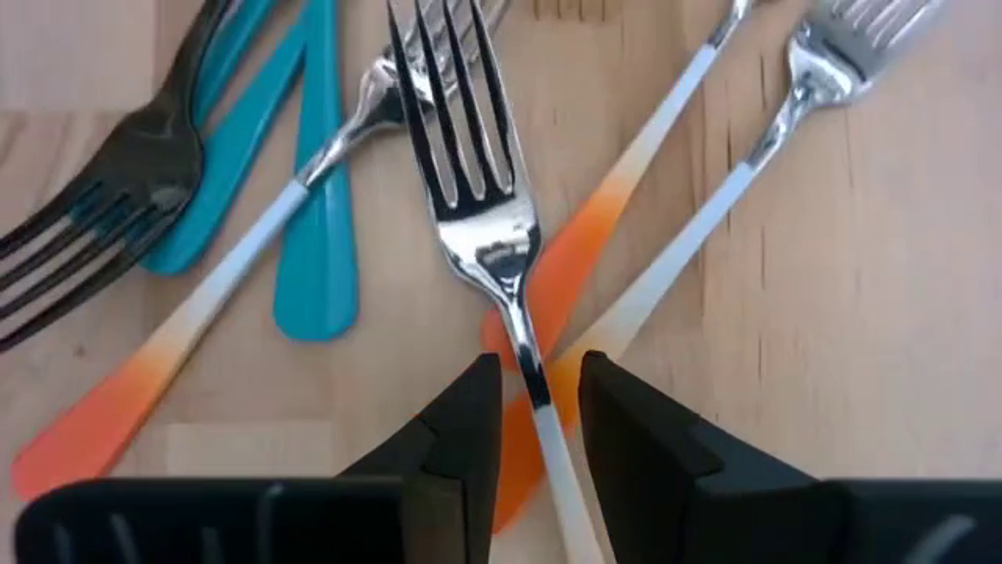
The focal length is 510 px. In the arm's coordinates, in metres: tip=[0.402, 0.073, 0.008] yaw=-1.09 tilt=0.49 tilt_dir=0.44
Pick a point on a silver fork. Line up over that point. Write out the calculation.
Silver fork: pixel (492, 243)
Where the gripper would land: (541, 368)
Gap right in the picture ≈ -0.012 m
Gap up in the picture ≈ 0.030 m
Picture right, in the arm's axes = (cos(yaw), sin(yaw)) = (cos(-1.09), sin(-1.09)) = (0.462, -0.887)
Picture up, in the arm's axes = (-sin(yaw), cos(yaw)) = (0.887, 0.462)
Move = gap right × picture right + gap up × picture up = -0.012 × (0.462, -0.887) + 0.030 × (0.887, 0.462) = (0.021, 0.025) m
New position = tip + move = (0.402, 0.073) + (0.021, 0.025) = (0.423, 0.098) m
Distance to move = √(0.021² + 0.025²) = 0.033 m
Lined up already (within 0.02 m)? 0.033 ≥ 0.02, so no
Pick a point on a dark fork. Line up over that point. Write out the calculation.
Dark fork: pixel (110, 204)
Where the gripper would land: (541, 368)
Gap right in the picture ≈ -0.102 m
Gap up in the picture ≈ 0.038 m
Picture right, in the arm's axes = (cos(yaw), sin(yaw)) = (cos(-1.09), sin(-1.09)) = (0.462, -0.887)
Picture up, in the arm's axes = (-sin(yaw), cos(yaw)) = (0.887, 0.462)
Move = gap right × picture right + gap up × picture up = -0.102 × (0.462, -0.887) + 0.038 × (0.887, 0.462) = (-0.013, 0.108) m
New position = tip + move = (0.402, 0.073) + (-0.013, 0.108) = (0.389, 0.181) m
Distance to move = √((-0.013)² + 0.108²) = 0.109 m
Lined up already (within 0.02 m)? 0.109 ≥ 0.02, so no
